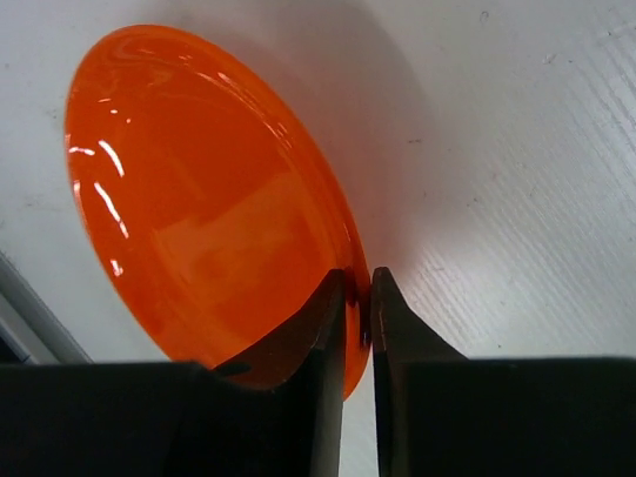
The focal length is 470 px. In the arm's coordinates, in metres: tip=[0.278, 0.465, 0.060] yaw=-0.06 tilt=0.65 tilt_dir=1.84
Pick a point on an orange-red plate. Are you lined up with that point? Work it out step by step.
Orange-red plate: at (218, 219)
Spot straight below the gripper: (384, 247)
Offset right in the image ≈ -0.066 m
Offset up in the image ≈ 0.011 m
Image right, in the arm's axes = (cos(yaw), sin(yaw)) = (cos(-0.06), sin(-0.06)) = (0.998, -0.060)
Image up, in the arm's axes = (-sin(yaw), cos(yaw)) = (0.060, 0.998)
Move = offset right × image right + offset up × image up = -0.066 × (0.998, -0.060) + 0.011 × (0.060, 0.998) = (-0.065, 0.015) m
Target = tip + move = (0.278, 0.465) + (-0.065, 0.015) = (0.213, 0.480) m
Length of the move = √((-0.065)² + 0.015²) = 0.067 m
Lined up (within 0.02 m)? 0.067 ≥ 0.02, so no
